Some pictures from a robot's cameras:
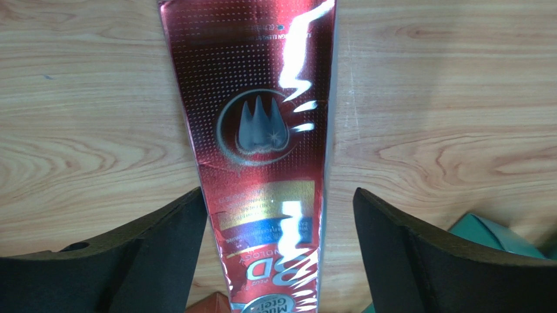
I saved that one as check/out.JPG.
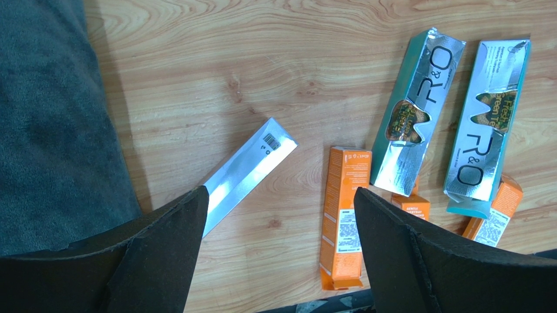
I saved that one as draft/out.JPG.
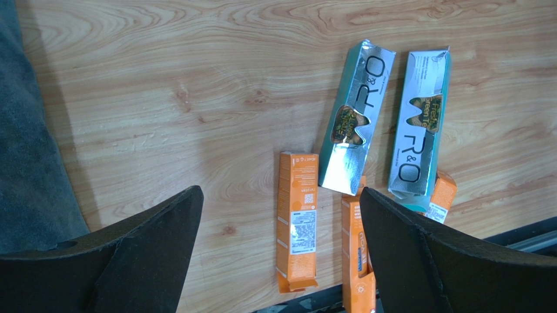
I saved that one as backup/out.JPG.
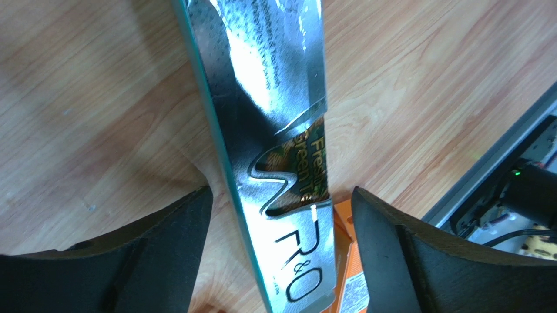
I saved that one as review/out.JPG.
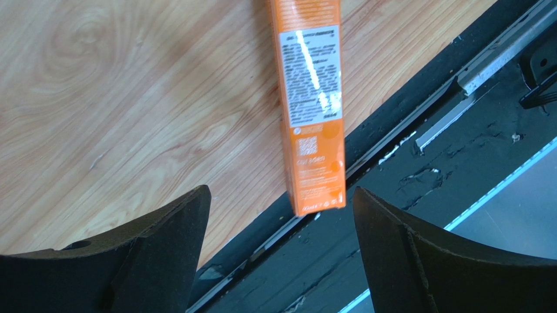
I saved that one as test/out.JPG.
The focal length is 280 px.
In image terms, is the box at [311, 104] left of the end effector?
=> No.
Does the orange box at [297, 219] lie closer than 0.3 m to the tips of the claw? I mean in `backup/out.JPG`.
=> Yes.
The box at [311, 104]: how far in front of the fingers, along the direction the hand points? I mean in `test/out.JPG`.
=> I'd say 0.053 m.
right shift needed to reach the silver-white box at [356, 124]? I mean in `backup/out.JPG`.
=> Yes.
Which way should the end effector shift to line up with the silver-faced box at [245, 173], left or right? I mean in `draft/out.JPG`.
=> Hmm, left.
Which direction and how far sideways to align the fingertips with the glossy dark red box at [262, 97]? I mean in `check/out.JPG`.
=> I'd say 0.007 m to the left.
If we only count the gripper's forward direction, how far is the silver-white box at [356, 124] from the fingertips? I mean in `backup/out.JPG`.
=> Estimated 0.173 m.
